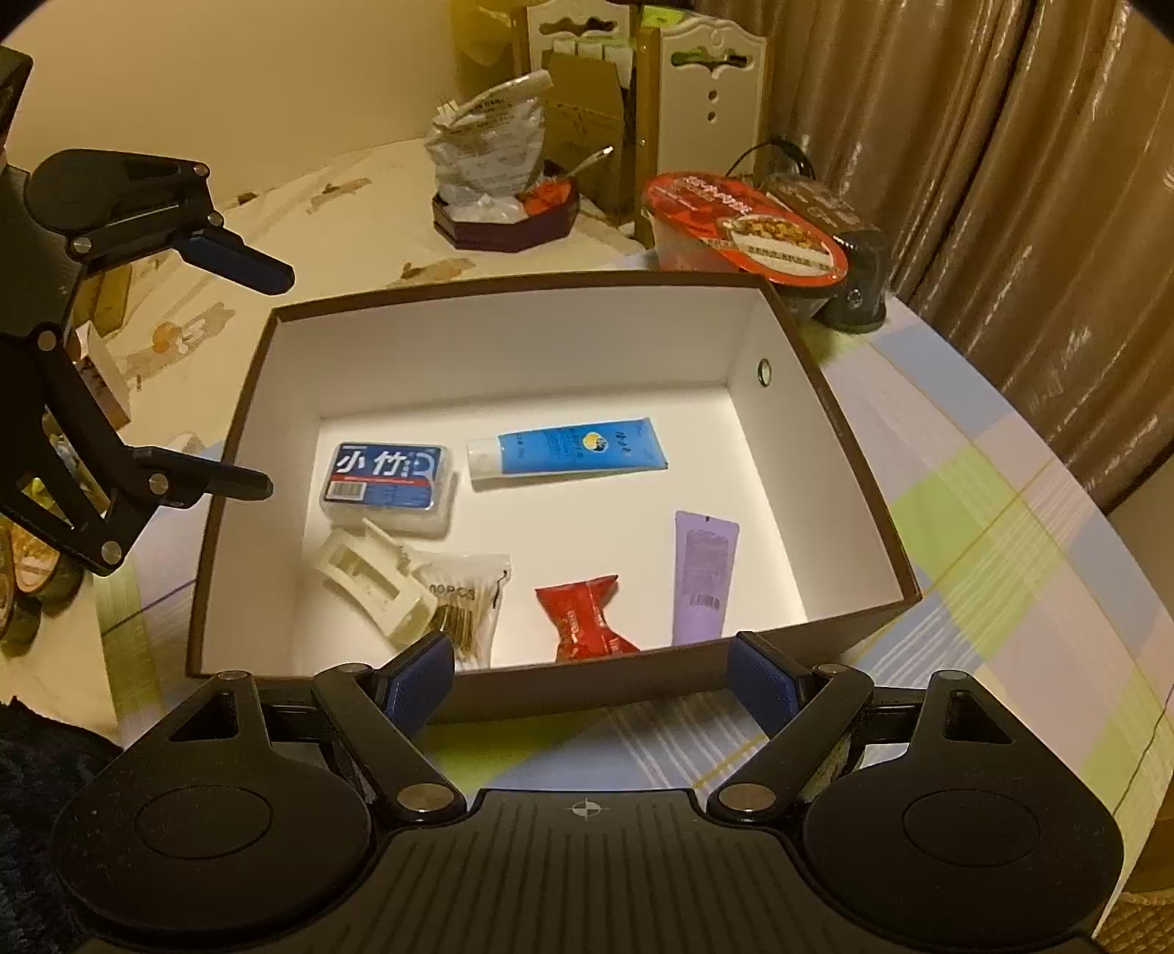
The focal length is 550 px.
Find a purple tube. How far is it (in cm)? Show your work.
Location: (705, 580)
Opposite edges: (674, 578), (731, 580)
Size in pixels = √((731 - 674)² + (580 - 578)²) = 57 px
Real size ≈ 3.5 cm
Distance from the camera = focal length · real size / size in pixels = 550 · 3.5 / 57 = 33.8 cm
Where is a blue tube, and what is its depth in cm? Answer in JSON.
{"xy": [580, 452], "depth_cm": 37.2}
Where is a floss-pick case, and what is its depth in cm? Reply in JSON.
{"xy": [386, 478], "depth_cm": 33.8}
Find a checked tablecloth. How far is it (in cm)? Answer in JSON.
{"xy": [991, 529], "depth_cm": 37.6}
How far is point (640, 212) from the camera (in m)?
1.039
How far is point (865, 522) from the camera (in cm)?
25.9
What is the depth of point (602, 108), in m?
0.901
